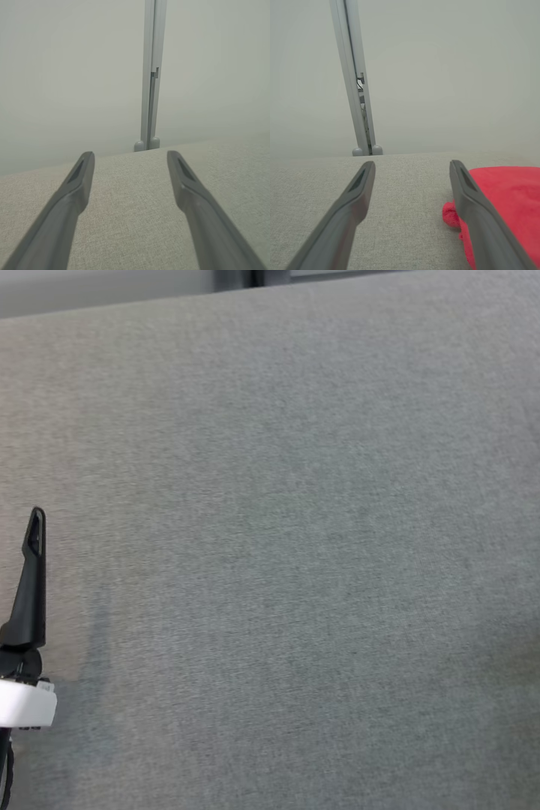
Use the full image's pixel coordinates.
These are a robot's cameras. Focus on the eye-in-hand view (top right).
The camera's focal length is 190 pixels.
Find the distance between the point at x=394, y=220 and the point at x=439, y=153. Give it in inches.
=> About 8.2 in
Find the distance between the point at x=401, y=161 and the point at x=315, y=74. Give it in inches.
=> About 17.4 in
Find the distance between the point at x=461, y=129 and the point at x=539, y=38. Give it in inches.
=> About 14.5 in
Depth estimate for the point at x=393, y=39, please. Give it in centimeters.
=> About 58.2 cm
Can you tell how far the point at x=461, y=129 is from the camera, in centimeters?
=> About 69.4 cm
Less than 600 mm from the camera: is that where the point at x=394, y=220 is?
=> Yes
